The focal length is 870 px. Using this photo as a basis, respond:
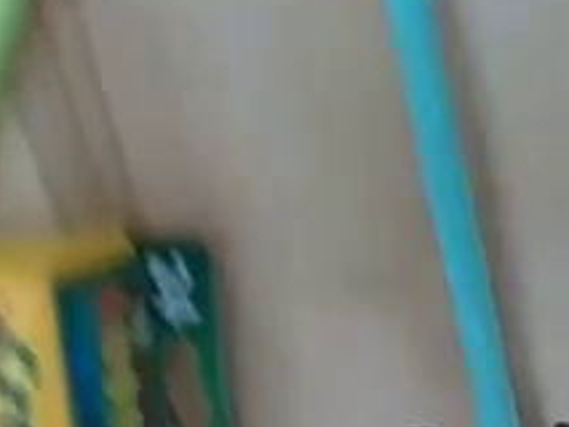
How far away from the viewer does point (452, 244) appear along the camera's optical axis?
0.150 meters

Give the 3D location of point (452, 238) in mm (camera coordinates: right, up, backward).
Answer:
(30, -4, -150)

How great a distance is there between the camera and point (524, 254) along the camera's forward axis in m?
0.147

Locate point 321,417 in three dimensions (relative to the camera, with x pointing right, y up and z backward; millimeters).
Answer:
(7, -40, -166)

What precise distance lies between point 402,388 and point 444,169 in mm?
42

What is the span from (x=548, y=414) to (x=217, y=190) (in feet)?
0.240

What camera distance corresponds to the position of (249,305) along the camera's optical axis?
6.54 inches

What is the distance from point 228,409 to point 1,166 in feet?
0.209

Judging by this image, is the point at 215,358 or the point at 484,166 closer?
the point at 484,166

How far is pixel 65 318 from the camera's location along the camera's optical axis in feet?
0.502

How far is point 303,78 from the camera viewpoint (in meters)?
0.154

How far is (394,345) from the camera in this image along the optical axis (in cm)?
15.8

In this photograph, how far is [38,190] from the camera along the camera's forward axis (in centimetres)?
17.5

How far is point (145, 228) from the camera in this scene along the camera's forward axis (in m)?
0.170

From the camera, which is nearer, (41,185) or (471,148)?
(471,148)

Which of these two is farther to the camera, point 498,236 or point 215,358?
point 215,358

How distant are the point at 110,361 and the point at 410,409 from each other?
5.6 centimetres

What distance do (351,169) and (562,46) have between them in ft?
0.134

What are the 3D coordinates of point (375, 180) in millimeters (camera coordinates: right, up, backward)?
(16, 6, -153)

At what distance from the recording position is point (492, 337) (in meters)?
0.150

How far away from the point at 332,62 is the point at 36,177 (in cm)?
6.3
